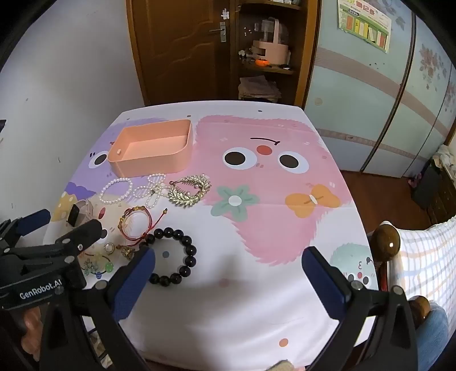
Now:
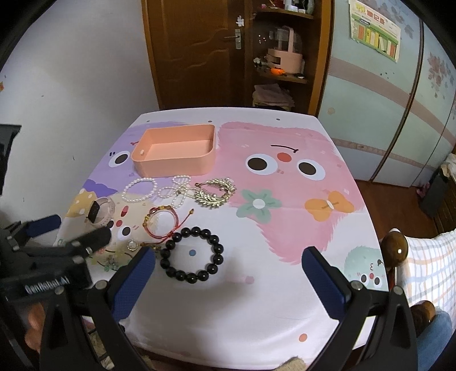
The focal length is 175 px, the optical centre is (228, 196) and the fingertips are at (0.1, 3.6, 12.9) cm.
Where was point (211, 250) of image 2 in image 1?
[184, 252]
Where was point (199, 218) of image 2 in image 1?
[172, 218]
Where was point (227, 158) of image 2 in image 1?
[203, 153]
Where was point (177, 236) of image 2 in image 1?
[150, 237]
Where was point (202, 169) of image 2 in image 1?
[177, 166]
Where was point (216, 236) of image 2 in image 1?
[188, 237]
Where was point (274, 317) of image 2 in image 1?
[252, 322]
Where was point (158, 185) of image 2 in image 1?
[133, 185]
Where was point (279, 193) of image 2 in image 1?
[258, 189]
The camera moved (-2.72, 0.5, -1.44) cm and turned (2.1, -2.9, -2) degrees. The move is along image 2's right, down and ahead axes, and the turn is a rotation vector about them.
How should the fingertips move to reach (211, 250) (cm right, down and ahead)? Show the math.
Same point in image 1: (184, 252)
Lens distortion: too large to triangulate
Depth ≈ 23.9 cm
Right of the camera ≈ -2.4 cm
Down from the camera ≈ 7.7 cm
Offset = (right, down, depth) − fingertips = (-2.4, 7.7, 23.9) − (0.1, 3.6, 12.9) = (-2.5, 4.1, 11.0) cm
Between the fingers? no
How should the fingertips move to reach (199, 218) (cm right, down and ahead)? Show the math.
Same point in image 1: (172, 218)
Lens distortion: too large to triangulate
Depth ≈ 27.4 cm
Right of the camera = (x − centre x) × depth ÷ focal length = (199 − 228) × 27.4 ÷ 175 = -4.5 cm
Down from the camera = (y − centre y) × depth ÷ focal length = (218 − 196) × 27.4 ÷ 175 = 3.4 cm
Offset = (right, down, depth) − fingertips = (-4.5, 3.4, 27.4) − (0.1, 3.6, 12.9) = (-4.6, -0.2, 14.5) cm
Between the fingers? no
